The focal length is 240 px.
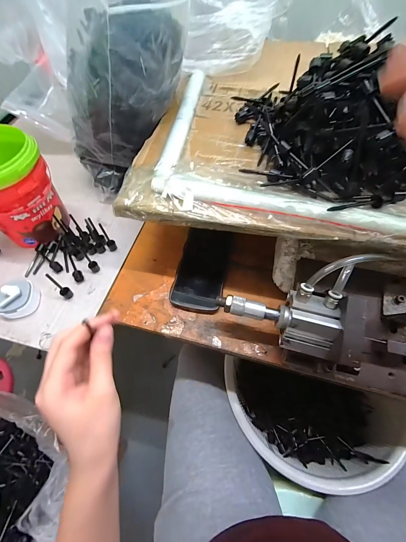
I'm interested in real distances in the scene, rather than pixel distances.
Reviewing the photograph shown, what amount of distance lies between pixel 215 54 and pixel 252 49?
67 mm

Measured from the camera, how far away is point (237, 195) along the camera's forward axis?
28.7cm

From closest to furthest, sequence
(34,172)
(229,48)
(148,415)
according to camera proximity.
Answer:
(34,172) < (229,48) < (148,415)

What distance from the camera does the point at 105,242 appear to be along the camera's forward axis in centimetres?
42.8

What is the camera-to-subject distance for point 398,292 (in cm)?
31.3

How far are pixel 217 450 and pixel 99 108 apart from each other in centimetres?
55.7

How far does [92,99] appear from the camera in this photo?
0.338 m

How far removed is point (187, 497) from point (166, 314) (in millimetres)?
272

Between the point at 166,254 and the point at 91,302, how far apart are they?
0.144 metres

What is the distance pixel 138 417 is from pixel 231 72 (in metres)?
1.112

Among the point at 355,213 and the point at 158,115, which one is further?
the point at 158,115

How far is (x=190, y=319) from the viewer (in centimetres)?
36.1

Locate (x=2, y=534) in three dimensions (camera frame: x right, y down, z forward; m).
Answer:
(-0.424, 0.556, 0.508)

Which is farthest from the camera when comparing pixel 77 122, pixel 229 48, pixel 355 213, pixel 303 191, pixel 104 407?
pixel 229 48

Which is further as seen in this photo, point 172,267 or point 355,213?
point 172,267

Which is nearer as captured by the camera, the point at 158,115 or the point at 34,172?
the point at 34,172

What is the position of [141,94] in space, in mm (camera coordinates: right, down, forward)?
(-89, -254, 345)

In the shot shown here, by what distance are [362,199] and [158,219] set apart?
24.8 cm

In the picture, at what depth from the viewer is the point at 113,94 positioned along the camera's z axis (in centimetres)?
32.5

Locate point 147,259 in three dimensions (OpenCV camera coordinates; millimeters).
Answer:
(-96, -20, 417)

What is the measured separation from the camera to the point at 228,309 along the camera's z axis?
296 millimetres

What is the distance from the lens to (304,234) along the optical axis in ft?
0.901

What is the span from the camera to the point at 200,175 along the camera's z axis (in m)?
0.306
